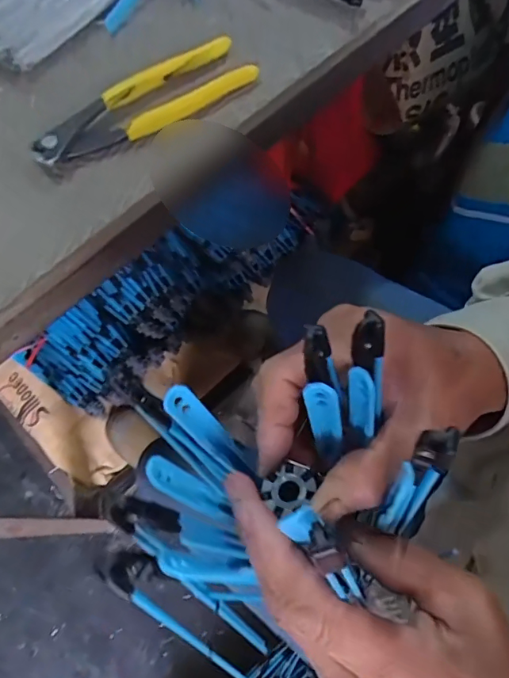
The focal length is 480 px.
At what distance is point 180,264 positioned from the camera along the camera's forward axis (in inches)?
29.35

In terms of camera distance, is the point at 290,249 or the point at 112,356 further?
the point at 290,249

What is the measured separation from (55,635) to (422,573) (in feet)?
3.07

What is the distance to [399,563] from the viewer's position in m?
0.19

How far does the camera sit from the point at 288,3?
1.239 feet

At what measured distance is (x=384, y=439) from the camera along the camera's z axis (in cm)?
18.4

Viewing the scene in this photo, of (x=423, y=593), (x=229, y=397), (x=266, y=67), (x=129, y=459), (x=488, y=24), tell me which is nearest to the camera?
(x=423, y=593)

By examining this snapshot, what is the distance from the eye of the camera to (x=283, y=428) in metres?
0.19

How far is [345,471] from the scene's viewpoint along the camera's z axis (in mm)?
180

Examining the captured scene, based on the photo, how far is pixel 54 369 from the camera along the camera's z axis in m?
0.77

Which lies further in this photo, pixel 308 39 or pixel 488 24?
pixel 488 24

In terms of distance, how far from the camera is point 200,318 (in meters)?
0.77

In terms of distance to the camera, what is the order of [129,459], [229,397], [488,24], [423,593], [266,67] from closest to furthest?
[423,593] < [266,67] < [488,24] < [129,459] < [229,397]

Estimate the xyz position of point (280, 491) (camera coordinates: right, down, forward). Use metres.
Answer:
(0.010, 0.061, 0.190)

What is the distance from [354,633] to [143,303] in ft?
1.89

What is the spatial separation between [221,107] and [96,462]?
0.69 metres

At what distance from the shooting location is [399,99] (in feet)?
2.16

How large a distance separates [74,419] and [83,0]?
650mm

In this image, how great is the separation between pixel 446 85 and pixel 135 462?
762 millimetres

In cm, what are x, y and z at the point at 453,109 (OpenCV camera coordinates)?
(41.5, -47.8, 99.1)

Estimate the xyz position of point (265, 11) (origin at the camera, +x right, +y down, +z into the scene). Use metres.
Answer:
(0.009, -0.257, 0.373)

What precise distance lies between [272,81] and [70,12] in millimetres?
198
